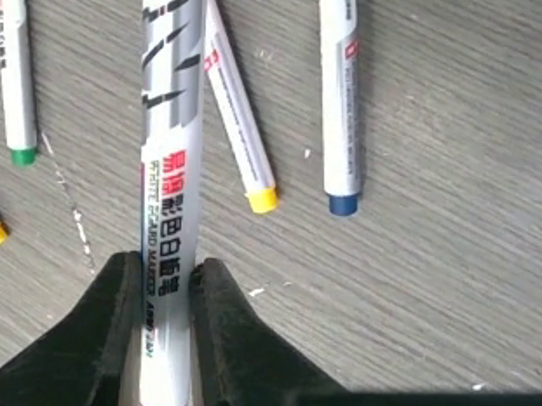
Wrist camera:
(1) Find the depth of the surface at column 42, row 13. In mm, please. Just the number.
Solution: 253
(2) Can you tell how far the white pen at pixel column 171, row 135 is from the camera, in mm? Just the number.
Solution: 122
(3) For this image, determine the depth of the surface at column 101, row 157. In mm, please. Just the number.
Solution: 271
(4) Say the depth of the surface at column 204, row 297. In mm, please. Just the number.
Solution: 116
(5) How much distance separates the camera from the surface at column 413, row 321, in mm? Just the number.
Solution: 255
